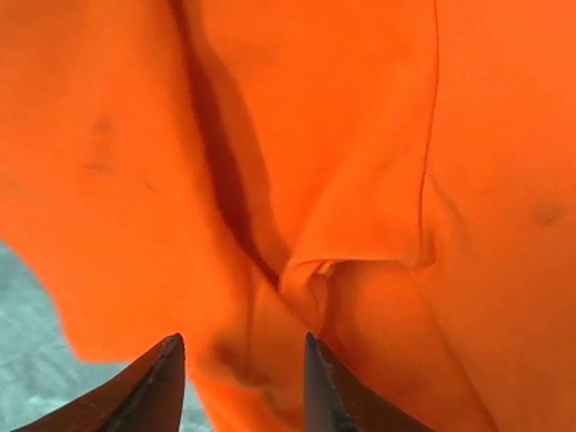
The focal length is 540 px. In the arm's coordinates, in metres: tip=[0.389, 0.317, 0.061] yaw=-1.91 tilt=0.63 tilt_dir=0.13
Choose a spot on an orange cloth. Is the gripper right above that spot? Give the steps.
Orange cloth: at (419, 161)
Where the gripper would land: (262, 326)
Error right in the image ≈ 0.041 m
Error up in the image ≈ 0.049 m
Image right, in the arm's axes = (cos(yaw), sin(yaw)) = (cos(-1.91), sin(-1.91)) = (-0.333, -0.943)
Image up, in the arm's axes = (-sin(yaw), cos(yaw)) = (0.943, -0.333)
Move = error right × image right + error up × image up = 0.041 × (-0.333, -0.943) + 0.049 × (0.943, -0.333) = (0.033, -0.055) m
Target = tip + move = (0.389, 0.317) + (0.033, -0.055) = (0.422, 0.262) m
Length of the move = √(0.033² + (-0.055)²) = 0.064 m
Lined up (within 0.02 m)? 0.064 ≥ 0.02, so no
